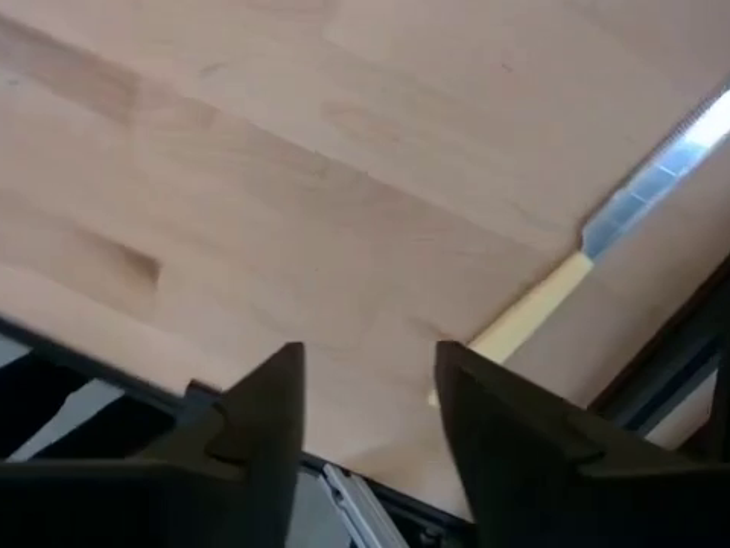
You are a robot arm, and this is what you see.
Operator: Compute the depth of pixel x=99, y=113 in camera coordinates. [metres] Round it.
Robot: ~0.23 metres
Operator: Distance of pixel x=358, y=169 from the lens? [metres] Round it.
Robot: ~0.23 metres
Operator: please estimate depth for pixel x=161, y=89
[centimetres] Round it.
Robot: ~23 centimetres
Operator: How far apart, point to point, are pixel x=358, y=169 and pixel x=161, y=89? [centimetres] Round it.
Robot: ~10 centimetres
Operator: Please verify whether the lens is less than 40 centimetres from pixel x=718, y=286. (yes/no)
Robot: yes
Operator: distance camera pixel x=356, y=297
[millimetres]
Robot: ~267 millimetres
